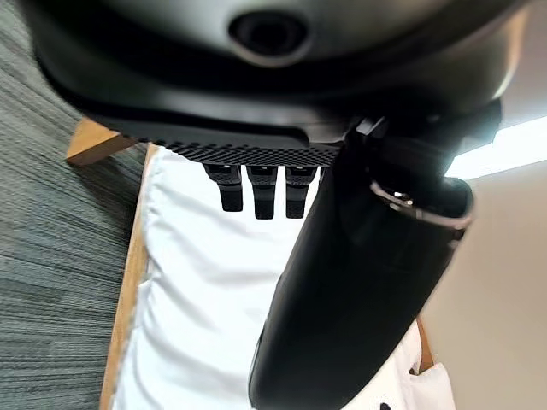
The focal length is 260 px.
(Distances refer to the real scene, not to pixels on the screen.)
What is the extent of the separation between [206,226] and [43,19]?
32.3 cm

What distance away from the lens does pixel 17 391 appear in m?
0.490

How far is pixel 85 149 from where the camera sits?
0.675 meters

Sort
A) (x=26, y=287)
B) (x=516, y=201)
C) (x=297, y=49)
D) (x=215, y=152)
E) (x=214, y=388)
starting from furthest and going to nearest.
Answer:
(x=516, y=201), (x=26, y=287), (x=214, y=388), (x=215, y=152), (x=297, y=49)

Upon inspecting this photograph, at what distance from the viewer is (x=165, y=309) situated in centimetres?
32.2

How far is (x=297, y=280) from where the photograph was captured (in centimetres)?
6.3

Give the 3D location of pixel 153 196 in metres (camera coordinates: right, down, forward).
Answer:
(-0.202, -0.029, 0.395)

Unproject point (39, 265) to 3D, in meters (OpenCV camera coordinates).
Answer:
(-0.551, 0.112, 0.575)

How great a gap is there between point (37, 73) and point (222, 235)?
28.89 inches

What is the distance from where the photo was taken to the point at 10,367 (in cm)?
49.1

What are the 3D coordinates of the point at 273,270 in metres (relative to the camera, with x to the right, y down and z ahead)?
(-0.015, 0.069, 0.324)

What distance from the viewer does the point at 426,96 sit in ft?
0.162

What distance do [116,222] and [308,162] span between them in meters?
0.848

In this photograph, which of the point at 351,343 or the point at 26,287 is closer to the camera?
the point at 351,343

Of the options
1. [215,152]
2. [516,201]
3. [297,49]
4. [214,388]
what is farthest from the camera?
[516,201]

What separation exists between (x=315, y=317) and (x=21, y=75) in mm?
922

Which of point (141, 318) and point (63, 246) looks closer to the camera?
point (141, 318)

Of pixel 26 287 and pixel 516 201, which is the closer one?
pixel 26 287

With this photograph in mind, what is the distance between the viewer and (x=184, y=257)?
0.339 metres

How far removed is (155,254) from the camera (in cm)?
35.3

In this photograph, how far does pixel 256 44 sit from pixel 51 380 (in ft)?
2.652

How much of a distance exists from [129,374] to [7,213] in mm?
499

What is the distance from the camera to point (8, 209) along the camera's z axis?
544mm
